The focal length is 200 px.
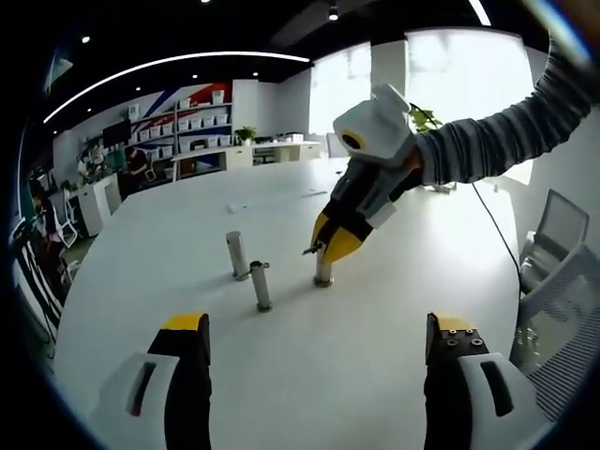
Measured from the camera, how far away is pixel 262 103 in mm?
4503

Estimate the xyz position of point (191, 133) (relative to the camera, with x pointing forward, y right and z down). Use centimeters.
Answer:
(380.5, -300.4, -237.5)

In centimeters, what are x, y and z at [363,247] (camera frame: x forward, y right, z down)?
(33.2, 8.6, 3.1)

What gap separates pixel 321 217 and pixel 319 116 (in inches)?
166.54

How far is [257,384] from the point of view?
0.422ft

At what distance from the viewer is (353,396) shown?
0.399ft

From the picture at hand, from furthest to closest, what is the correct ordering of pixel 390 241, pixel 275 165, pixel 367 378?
pixel 275 165
pixel 390 241
pixel 367 378

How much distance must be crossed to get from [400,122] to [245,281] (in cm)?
26.3

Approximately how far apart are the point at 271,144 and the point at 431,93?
8.437ft

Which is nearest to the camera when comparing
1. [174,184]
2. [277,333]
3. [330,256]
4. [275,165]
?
[277,333]

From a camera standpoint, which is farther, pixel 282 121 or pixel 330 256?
pixel 282 121

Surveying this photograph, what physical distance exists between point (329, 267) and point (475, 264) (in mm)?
291

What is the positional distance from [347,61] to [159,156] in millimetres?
4667

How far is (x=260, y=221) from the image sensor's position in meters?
0.412

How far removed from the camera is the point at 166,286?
220 mm

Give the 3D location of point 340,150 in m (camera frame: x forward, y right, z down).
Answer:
(1.678, 0.248, -0.713)

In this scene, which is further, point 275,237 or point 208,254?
point 275,237

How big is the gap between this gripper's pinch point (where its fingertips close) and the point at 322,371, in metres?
0.076

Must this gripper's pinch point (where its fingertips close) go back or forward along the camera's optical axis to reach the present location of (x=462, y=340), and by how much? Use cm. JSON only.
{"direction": "back", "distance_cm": 5.2}

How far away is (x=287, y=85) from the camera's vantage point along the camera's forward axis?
4291 mm

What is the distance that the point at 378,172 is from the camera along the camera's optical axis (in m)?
0.206

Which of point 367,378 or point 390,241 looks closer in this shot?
point 367,378

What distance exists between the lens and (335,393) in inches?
4.94

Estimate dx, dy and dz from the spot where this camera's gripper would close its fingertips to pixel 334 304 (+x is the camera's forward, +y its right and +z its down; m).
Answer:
(0.106, 0.021, 0.029)

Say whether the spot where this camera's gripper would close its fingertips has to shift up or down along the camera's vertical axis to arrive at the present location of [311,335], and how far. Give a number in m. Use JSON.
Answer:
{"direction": "down", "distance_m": 0.050}

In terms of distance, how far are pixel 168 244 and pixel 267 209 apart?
0.818 ft

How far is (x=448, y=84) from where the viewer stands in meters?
1.515
